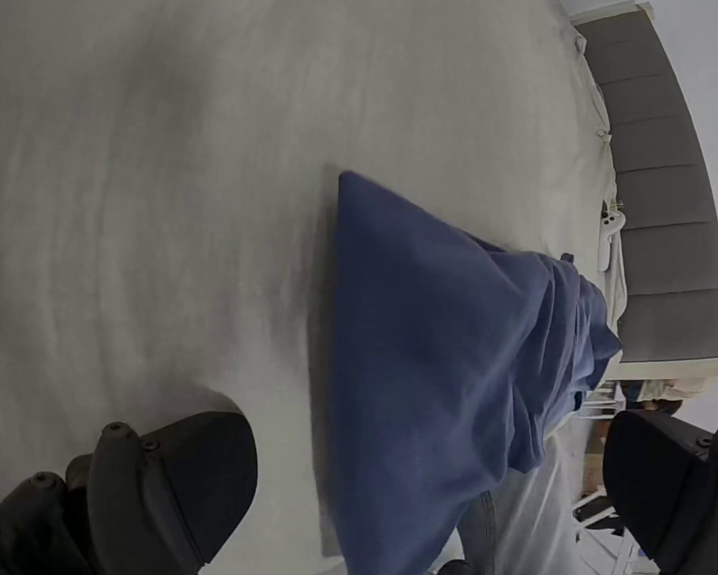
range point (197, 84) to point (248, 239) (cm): 4.9
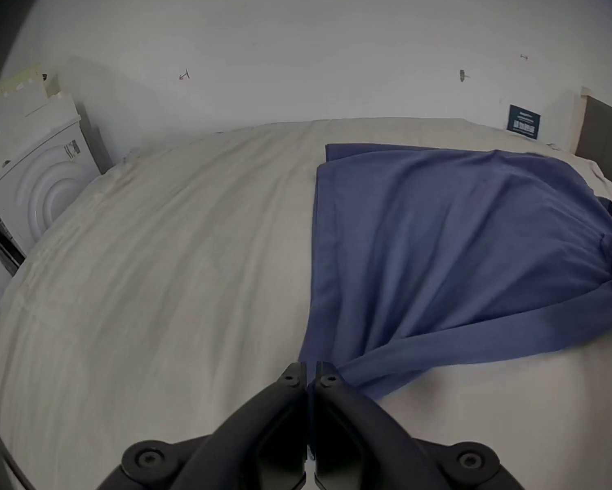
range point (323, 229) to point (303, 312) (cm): 8.6
